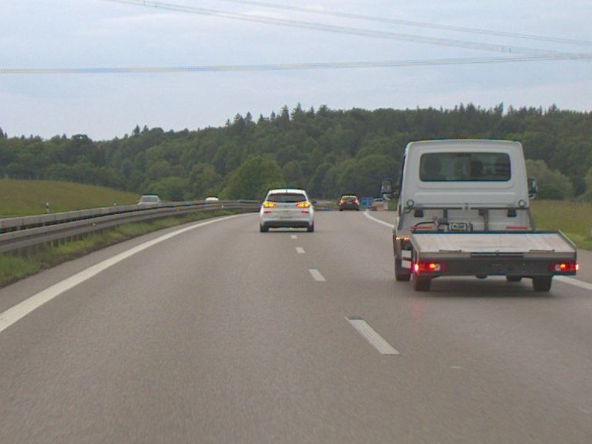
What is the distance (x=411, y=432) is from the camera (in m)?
16.4

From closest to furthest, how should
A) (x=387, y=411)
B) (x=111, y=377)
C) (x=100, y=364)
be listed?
(x=387, y=411), (x=111, y=377), (x=100, y=364)

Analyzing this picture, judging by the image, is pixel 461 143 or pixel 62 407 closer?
pixel 62 407

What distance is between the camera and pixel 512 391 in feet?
64.3

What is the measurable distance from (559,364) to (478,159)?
54.7ft

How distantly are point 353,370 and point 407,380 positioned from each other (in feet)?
4.28

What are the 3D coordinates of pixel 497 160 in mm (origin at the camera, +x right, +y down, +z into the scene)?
(2952, -895, 39084)

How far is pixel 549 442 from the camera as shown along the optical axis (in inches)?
622

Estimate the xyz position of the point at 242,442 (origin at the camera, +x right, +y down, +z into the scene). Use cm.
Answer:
(-32, 129, 1564)

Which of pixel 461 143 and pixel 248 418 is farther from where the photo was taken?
pixel 461 143

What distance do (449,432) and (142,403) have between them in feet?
9.09

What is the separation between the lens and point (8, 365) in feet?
72.2

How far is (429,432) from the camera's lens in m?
16.4

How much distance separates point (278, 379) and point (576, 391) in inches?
97.5

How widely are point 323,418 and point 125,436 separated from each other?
1.83 m

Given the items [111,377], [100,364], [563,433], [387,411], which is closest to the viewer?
[563,433]

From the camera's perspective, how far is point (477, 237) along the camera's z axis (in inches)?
1417

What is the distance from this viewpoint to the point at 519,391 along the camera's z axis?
19.7 metres

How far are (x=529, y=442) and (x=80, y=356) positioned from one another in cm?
827

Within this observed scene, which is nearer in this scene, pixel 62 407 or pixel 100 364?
pixel 62 407

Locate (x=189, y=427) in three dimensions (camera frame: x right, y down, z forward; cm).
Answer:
(-67, 128, 1667)

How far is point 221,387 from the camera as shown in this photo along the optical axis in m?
19.9

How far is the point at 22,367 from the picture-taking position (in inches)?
864
